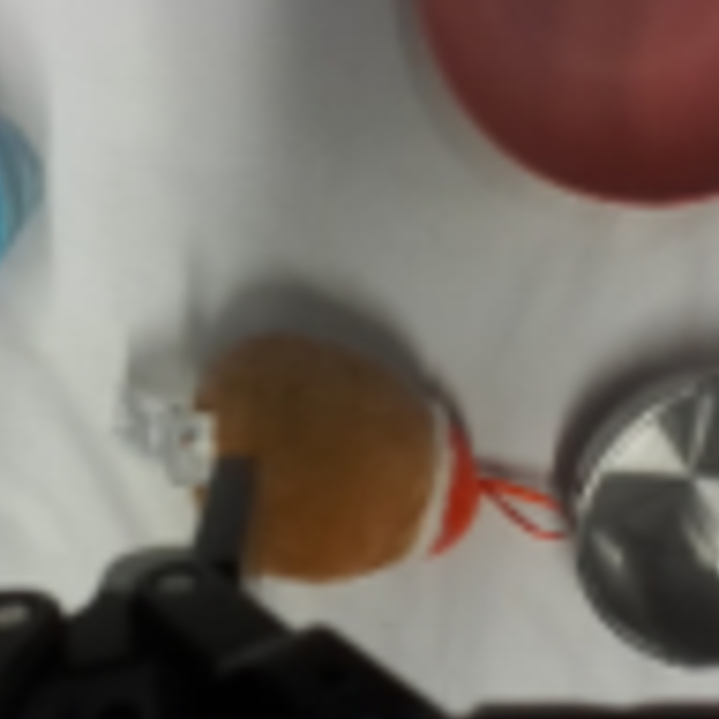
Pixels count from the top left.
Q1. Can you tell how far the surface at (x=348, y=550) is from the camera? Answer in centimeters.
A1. Roughly 34.3 centimeters

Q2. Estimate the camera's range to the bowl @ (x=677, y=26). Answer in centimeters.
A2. Roughly 35.9 centimeters

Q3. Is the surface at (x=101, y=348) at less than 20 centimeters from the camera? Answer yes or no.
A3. No

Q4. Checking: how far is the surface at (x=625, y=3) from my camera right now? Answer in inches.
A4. Roughly 14.0 inches

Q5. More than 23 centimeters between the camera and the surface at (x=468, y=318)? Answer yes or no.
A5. Yes

